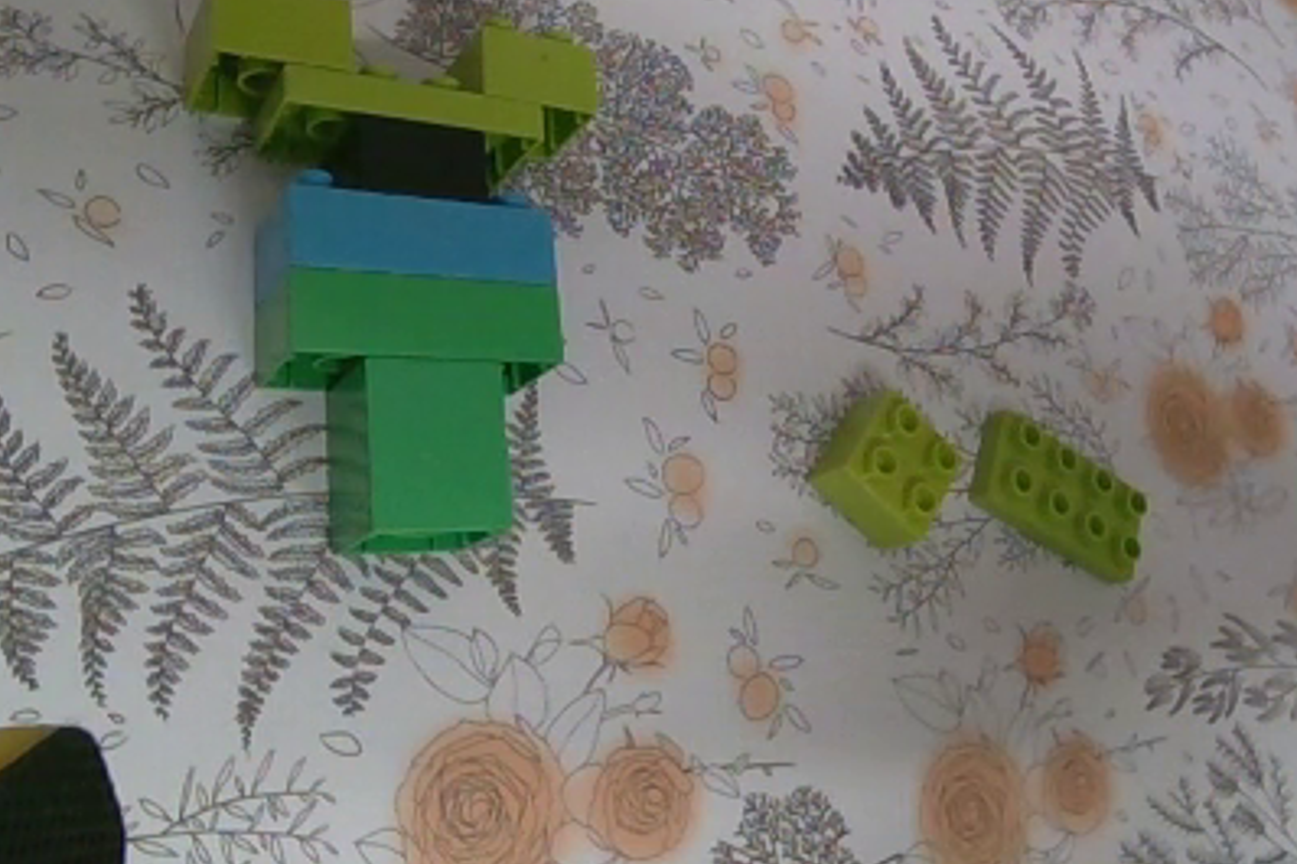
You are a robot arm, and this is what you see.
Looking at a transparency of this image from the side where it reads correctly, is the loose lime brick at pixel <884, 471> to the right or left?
right

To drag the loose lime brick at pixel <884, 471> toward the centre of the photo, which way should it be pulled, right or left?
left

